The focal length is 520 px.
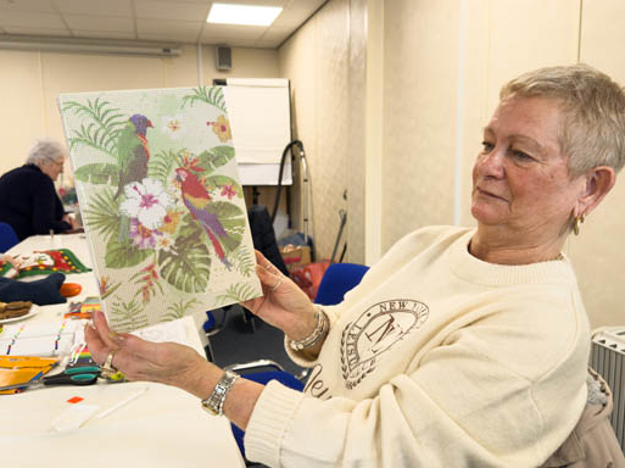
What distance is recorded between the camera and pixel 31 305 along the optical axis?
6.16 ft

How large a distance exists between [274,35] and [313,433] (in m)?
6.04

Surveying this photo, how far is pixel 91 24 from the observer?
18.5ft

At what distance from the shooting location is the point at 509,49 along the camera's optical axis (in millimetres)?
2390

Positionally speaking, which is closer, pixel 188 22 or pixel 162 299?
pixel 162 299

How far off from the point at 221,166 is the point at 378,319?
0.45 metres

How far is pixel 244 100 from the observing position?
5.92 m

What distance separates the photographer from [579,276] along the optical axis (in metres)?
2.01

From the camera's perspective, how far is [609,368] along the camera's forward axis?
1613mm

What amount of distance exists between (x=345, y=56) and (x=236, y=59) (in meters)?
2.71

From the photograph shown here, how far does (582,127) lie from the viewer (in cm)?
89

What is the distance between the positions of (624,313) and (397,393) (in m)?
1.42

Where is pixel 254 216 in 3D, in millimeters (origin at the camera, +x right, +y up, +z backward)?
(-409, 123, -3622)

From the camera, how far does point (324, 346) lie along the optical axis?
3.88 feet

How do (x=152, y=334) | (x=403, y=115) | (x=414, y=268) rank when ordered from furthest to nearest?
(x=403, y=115)
(x=152, y=334)
(x=414, y=268)

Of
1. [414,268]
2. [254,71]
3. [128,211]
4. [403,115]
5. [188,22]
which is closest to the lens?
[128,211]

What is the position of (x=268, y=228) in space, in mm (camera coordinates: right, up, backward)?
(-307, 38, -3628)

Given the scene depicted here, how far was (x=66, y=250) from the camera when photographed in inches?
114

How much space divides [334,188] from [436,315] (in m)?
4.09

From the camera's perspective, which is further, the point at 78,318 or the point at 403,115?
the point at 403,115

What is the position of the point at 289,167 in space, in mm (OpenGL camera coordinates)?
(-275, 792, -6163)

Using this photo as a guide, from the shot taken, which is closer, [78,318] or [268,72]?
[78,318]

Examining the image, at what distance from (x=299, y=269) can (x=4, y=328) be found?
279cm
